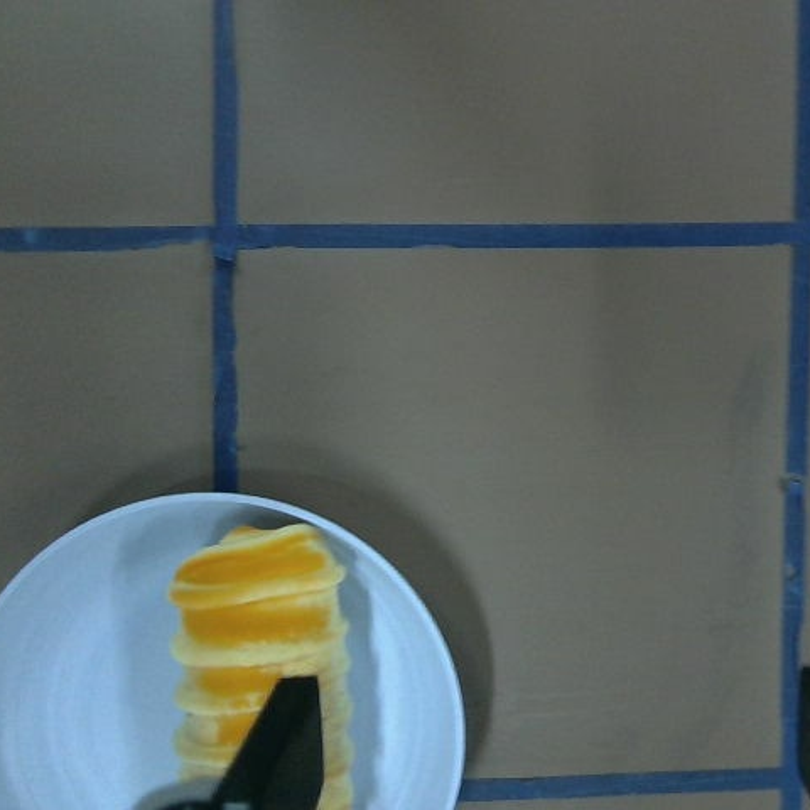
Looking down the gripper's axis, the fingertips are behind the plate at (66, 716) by 16 centimetres.
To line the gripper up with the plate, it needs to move 19 centimetres left.
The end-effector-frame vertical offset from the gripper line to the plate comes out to 9 centimetres down.
